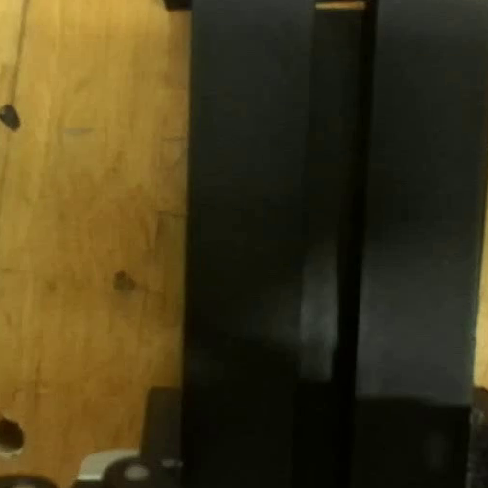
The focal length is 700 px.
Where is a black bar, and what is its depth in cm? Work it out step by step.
Position in the image: (435, 33)
Edge pixels: (360, 278), (477, 286)
Span in the image = √((477 − 360)² + (286 − 278)²) = 117 px
True span ≈ 2.5 cm
Distance from the camera = focal length × true span ÷ span in the image = 700 × 2.5 ÷ 117 = 15.0 cm
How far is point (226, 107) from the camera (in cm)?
14.4
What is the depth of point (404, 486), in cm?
15.5
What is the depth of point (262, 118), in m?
0.144
